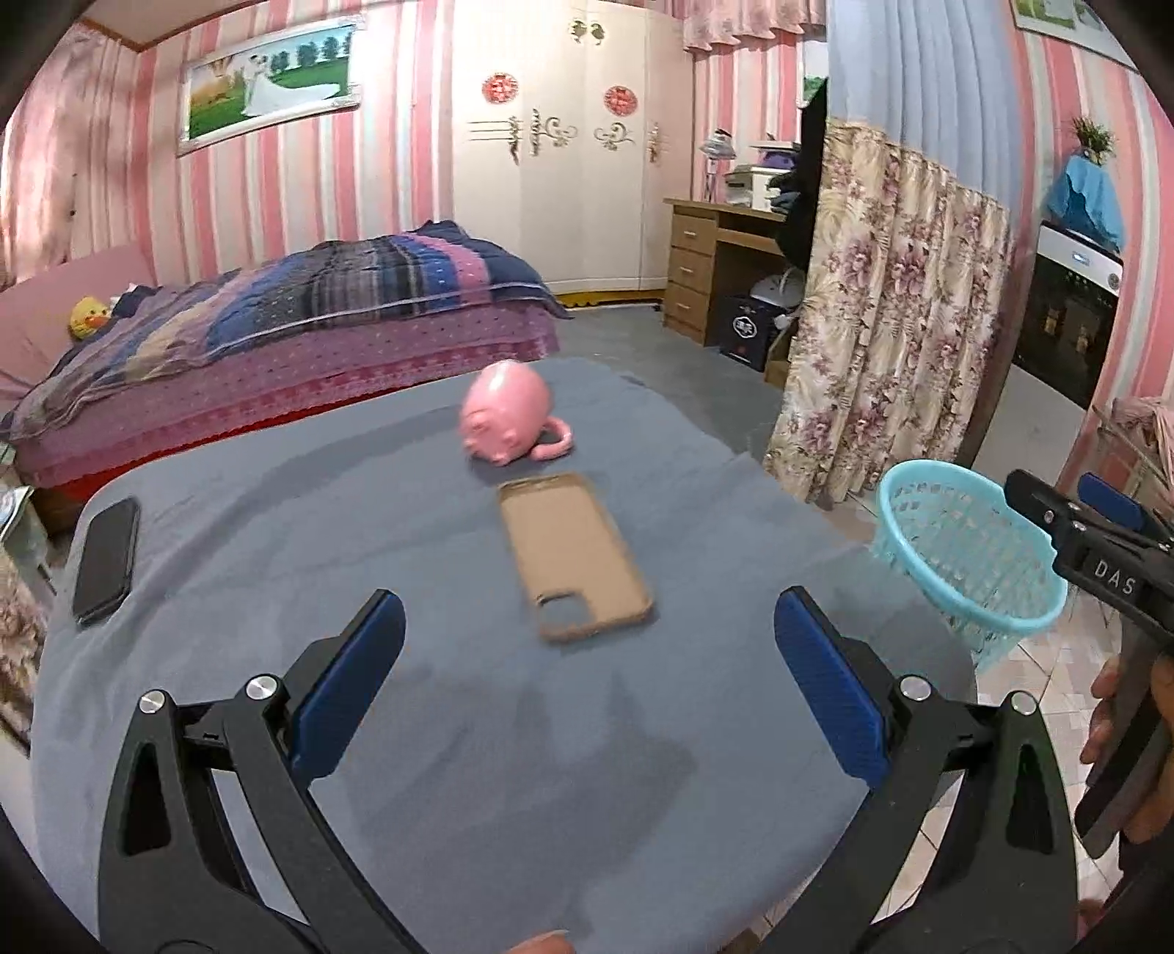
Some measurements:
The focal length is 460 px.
What gripper opening do I need for the pink pig-shaped cup @ (507, 402)? -> about 0.09 m
Which one is more in the foreground, the basket @ (935, 514) or the grey-blue cloth @ (633, 789)? -> the grey-blue cloth
Which is the far one, the white wardrobe @ (572, 97) or the pink pig-shaped cup @ (507, 402)? -> the white wardrobe
